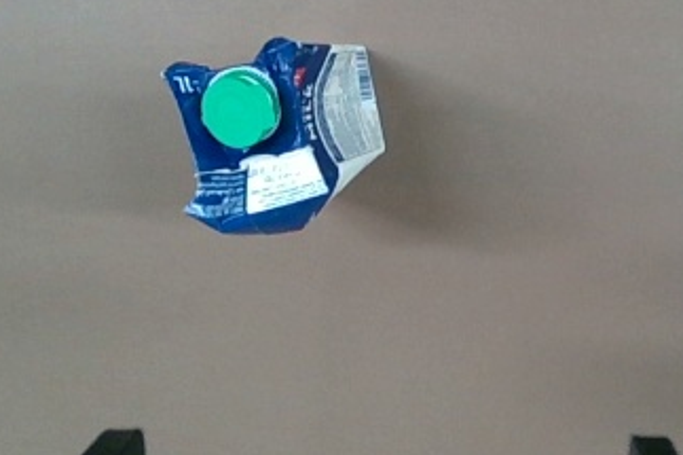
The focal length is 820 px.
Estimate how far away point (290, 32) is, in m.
0.54
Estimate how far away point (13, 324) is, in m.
0.56
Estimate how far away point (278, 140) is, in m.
0.35
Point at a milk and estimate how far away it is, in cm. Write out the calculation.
Location: (275, 138)
Opposite edges: (264, 47), (295, 228)
Size in the image = √((295 - 264)² + (228 - 47)²) = 184 px
Actual size ≈ 7.9 cm
Depth = focal length · actual size / size in the image = 820 · 7.9 / 184 = 35.2 cm
